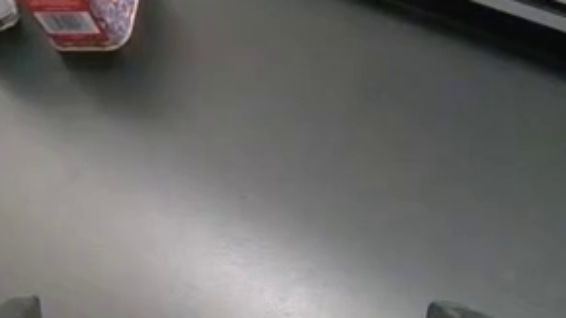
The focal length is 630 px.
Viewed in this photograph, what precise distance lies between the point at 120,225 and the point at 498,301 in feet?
0.558

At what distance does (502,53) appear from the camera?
0.319m

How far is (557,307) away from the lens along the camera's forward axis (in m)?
0.268

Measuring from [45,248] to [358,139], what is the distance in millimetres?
159

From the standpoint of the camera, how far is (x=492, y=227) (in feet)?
0.931

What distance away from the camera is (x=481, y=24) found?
0.322 meters

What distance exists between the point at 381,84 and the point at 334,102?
0.023 m

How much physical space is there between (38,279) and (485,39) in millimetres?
242

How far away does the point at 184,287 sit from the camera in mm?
283

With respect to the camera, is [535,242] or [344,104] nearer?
[535,242]

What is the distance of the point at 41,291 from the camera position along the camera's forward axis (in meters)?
0.287

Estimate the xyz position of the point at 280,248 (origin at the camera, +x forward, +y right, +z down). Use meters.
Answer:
(0.287, -0.002, 0.041)

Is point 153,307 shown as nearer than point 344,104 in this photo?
Yes

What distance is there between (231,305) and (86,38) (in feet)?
0.530

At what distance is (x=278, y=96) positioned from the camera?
32.0cm

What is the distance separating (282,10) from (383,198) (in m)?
0.116

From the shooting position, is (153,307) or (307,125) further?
(307,125)

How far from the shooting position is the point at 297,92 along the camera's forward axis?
0.321m

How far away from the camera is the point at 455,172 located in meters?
0.296

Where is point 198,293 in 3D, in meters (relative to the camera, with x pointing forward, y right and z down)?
(0.281, -0.039, 0.061)

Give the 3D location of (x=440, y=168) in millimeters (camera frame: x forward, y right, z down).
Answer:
(297, 68, 5)
